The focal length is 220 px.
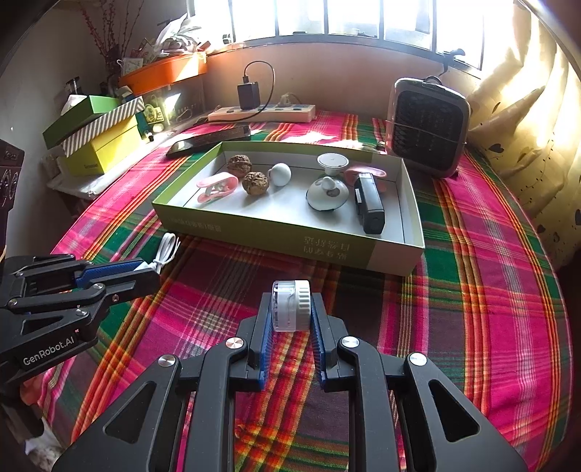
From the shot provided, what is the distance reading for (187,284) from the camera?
169 millimetres

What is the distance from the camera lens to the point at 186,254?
0.191 metres

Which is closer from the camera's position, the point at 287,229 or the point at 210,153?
the point at 287,229

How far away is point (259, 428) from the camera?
3.83 inches

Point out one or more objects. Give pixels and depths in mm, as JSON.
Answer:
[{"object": "small jar", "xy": [291, 306], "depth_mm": 102}]

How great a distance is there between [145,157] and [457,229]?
54.7 centimetres

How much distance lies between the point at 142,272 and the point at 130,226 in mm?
150

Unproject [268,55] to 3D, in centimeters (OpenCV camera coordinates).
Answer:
(-5.6, -51.9, 45.4)

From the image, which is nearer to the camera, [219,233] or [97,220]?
[219,233]

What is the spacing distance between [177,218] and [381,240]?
173 mm

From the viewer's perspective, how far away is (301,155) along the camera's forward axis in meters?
0.264

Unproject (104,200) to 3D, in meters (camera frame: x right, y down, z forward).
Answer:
(-0.316, -0.073, 0.282)

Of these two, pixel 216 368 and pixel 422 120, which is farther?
pixel 422 120

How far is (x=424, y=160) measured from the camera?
0.831ft

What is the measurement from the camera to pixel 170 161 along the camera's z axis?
1.112 feet

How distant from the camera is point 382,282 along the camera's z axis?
162mm

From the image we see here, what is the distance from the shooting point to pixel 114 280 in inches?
4.15

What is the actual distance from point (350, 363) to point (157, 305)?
0.510 feet
